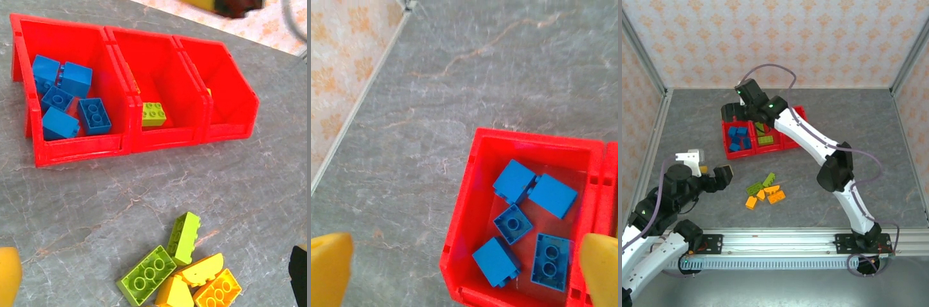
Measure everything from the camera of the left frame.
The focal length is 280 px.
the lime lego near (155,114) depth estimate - 423 millimetres
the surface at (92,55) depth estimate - 399 millimetres
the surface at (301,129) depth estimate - 646 millimetres
